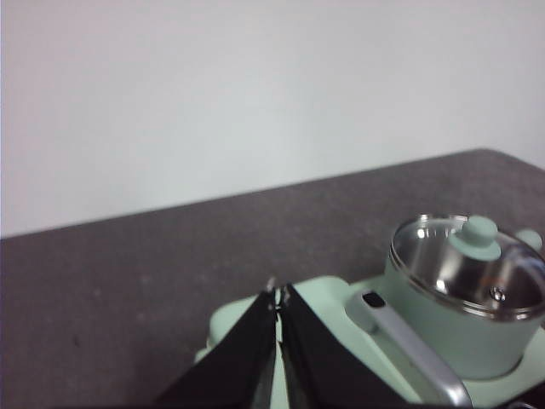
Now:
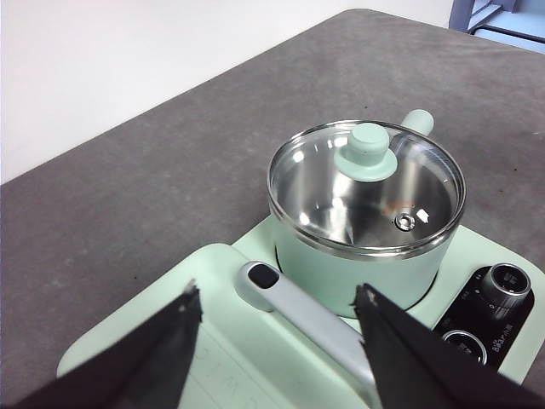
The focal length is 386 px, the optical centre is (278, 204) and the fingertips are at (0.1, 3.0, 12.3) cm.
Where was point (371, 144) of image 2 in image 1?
[482, 230]
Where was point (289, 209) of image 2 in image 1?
[405, 262]
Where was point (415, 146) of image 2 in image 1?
[520, 250]
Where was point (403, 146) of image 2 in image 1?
[509, 246]
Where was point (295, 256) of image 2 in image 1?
[400, 302]
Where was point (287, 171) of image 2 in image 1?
[409, 239]
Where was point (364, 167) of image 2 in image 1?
[472, 247]
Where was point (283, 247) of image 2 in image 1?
[390, 295]
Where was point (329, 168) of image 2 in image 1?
[442, 246]
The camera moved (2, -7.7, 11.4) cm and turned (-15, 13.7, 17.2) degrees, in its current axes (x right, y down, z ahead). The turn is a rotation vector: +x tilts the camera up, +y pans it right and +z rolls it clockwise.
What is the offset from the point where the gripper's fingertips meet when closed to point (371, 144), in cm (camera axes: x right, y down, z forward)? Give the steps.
Same point in image 1: (482, 230)
Lens distortion: small
Without the rotation = (482, 230) rotated by (15, -13.7, -17.2) degrees = (365, 86)
Shift in y = 86 - 144 = -58 px
Pixels from centre = 86 - 204 = -118 px
Depth = (focal length * move down - pixels from centre * move ahead) / shift = (386 * (-7.7) - (-118) * 11.4) / (-58) = (-2972.2 - (-1345.2)) / (-58) = -1627 / (-58) = 28.1 cm
Right of the camera = (x - centre x) * depth / focal length = (371 - 278) * 28.1 / 386 = 6.8 cm
Down from the camera = (y - centre y) * depth / focal length = (144 - 204) * 28.1 / 386 = -4.4 cm
Offset = (right, down, depth) - fingertips = (6.8, -4.4, 28.1) - (0.1, 3.0, 12.3) = (6.7, -7.4, 15.8) cm
Between the fingers? no
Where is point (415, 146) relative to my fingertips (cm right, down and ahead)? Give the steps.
Same point in image 1: (520, 250)
Lens distortion: small
Without the rotation = (520, 250) rotated by (15, -13.7, -17.2) degrees = (399, 95)
Shift in y = 95 - 146 = -51 px
Pixels from centre = 95 - 204 = -109 px
Depth = (focal length * move down - pixels from centre * move ahead) / shift = (386 * (-7.7) - (-109) * 11.4) / (-51) = (-2972.2 - (-1242.6)) / (-51) = -1729.6 / (-51) = 33.9 cm
Right of the camera = (x - centre x) * depth / focal length = (415 - 278) * 33.9 / 386 = 12.0 cm
Down from the camera = (y - centre y) * depth / focal length = (146 - 204) * 33.9 / 386 = -5.1 cm
Offset = (right, down, depth) - fingertips = (12.0, -5.1, 33.9) - (0.1, 3.0, 12.3) = (11.9, -8.1, 21.6) cm
Between the fingers? no
